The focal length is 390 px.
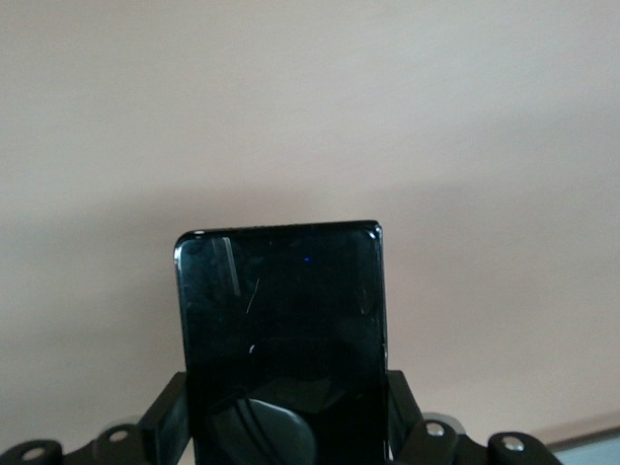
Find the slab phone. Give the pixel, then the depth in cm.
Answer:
(282, 338), 13.9 cm

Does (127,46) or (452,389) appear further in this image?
(452,389)

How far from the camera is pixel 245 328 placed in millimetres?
139

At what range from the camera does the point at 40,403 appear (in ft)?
0.91

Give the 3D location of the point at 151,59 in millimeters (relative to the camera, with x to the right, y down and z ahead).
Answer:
(-97, -106, 241)

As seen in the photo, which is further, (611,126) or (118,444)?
(611,126)

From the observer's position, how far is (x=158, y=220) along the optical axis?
261 mm

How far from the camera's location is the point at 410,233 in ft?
0.93

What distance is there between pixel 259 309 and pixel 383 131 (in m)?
0.17

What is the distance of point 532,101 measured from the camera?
272 mm

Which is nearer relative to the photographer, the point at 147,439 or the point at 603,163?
the point at 147,439

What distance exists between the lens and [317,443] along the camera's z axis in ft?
0.47

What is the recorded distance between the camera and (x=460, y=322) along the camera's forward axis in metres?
0.30

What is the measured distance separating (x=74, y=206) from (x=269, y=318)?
18.6 cm

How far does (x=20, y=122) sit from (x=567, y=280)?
0.40 meters

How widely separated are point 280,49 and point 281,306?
0.18m

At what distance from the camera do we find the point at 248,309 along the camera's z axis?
0.14 meters

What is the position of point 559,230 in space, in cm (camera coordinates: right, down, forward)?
(19.1, -0.1, 29.5)
